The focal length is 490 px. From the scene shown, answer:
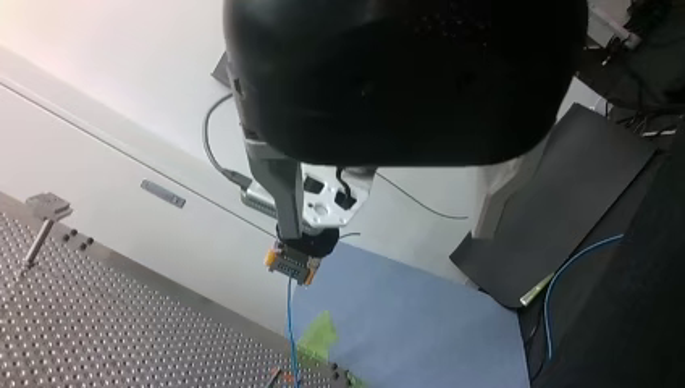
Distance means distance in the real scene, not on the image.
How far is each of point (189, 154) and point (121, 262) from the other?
29.37 inches

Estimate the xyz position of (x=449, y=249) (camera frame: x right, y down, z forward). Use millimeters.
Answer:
(338, 134, 1630)

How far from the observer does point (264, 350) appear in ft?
2.821

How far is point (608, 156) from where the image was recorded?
1.394 metres

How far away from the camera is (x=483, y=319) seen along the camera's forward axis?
1386 millimetres

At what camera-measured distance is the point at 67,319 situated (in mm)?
646

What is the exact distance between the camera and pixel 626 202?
4.343 ft

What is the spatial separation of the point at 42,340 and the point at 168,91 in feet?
3.437

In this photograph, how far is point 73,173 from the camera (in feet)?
4.133

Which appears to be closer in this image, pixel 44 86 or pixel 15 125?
pixel 15 125

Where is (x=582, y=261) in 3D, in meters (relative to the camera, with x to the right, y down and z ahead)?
(0.640, 0.141, 1.346)

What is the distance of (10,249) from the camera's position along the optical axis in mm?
702

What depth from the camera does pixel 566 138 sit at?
1.497 m

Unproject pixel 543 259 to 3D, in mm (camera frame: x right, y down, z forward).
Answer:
(563, 144, 1418)

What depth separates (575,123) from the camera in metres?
1.492

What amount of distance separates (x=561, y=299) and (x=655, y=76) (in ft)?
3.366

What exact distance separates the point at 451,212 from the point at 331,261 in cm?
46.6

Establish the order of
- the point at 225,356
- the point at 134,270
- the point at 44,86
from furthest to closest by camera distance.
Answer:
the point at 44,86
the point at 134,270
the point at 225,356

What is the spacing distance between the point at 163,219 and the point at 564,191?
113.4 cm

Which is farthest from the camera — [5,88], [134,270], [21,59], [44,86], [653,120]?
[653,120]

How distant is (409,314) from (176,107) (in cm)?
92.5

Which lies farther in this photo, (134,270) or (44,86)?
(44,86)

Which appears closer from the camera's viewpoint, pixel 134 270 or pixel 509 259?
pixel 134 270
